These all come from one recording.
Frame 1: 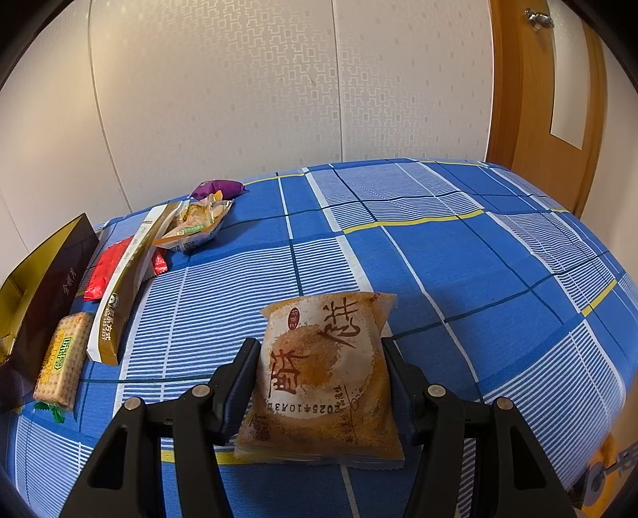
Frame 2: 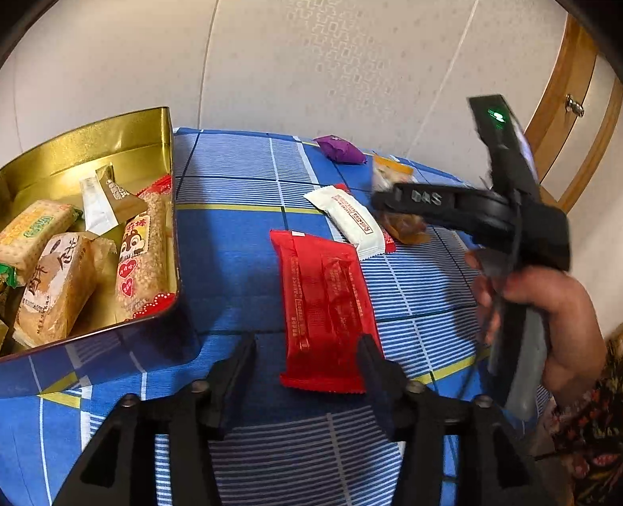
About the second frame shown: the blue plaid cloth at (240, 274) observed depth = 153 mm
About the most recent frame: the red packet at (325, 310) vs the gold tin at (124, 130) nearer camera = the red packet
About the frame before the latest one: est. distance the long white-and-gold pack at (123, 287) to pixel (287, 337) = 152 mm
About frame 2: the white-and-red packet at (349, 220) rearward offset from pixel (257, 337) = 73 mm
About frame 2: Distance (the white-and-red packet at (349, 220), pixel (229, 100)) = 275 mm
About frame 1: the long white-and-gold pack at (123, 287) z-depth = 155 mm
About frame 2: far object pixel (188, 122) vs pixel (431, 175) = pixel (431, 175)
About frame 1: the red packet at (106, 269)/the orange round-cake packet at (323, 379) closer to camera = the orange round-cake packet
